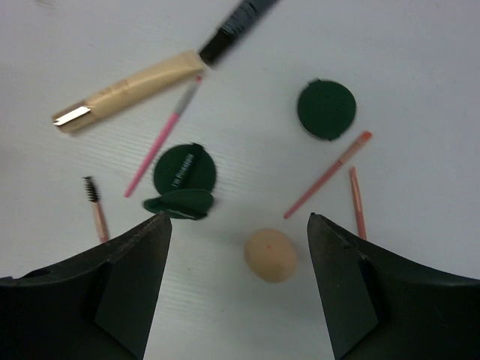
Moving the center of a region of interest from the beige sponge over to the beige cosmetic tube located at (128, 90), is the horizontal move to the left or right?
left
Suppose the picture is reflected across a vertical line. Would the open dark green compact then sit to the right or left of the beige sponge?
right
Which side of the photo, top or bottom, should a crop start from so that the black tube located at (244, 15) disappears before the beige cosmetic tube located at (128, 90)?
top
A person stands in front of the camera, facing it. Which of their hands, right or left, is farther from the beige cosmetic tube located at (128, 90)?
left
